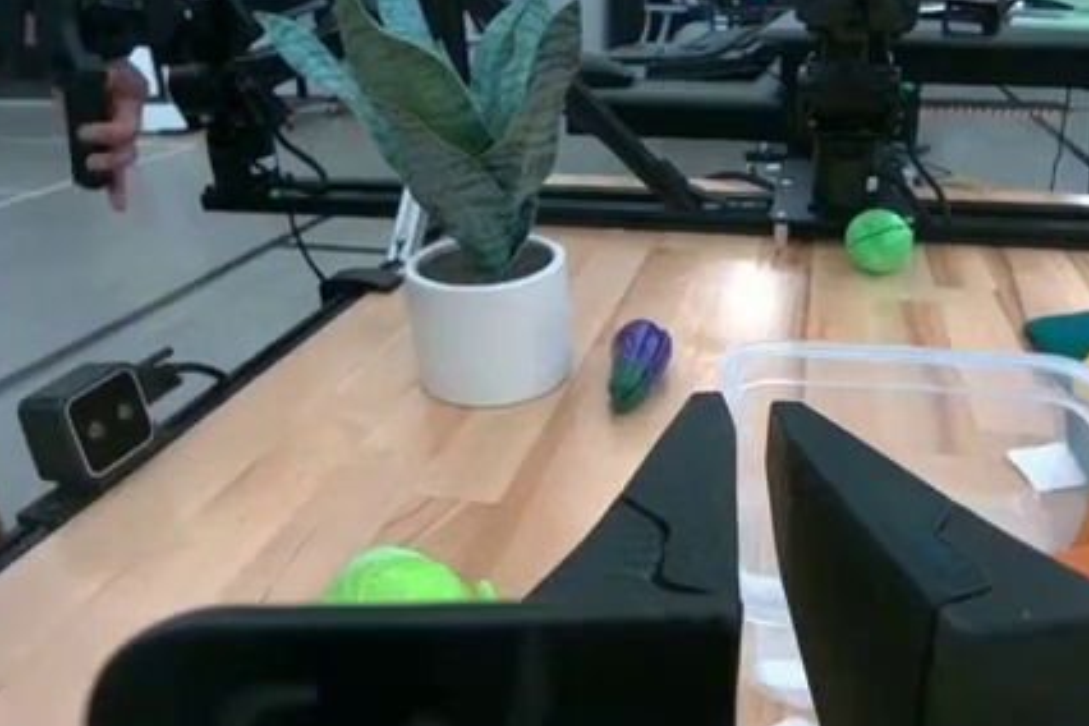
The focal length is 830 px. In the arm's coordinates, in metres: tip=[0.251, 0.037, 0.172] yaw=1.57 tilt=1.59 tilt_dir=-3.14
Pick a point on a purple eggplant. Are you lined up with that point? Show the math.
Purple eggplant: at (645, 338)
Where the gripper would land if it went straight down: below the picture
Offset right in the picture: about -0.018 m
Offset up in the picture: about 0.350 m
Picture right, in the arm's axes = (cos(yaw), sin(yaw)) = (cos(1.57), sin(1.57)) = (0.001, 1.000)
Picture up, in the arm's axes = (-sin(yaw), cos(yaw)) = (-1.000, 0.001)
Move = offset right * picture right + offset up * picture up = -0.018 * (0.001, 1.000) + 0.350 * (-1.000, 0.001) = (-0.350, -0.018) m
New position = tip + move = (0.251, 0.037) + (-0.350, -0.018) = (-0.099, 0.019) m
Length of the move = sqrt((-0.350)^2 + (-0.018)^2) = 0.350 m
Lined up (within 0.02 m)? 0.350 >= 0.02, so no
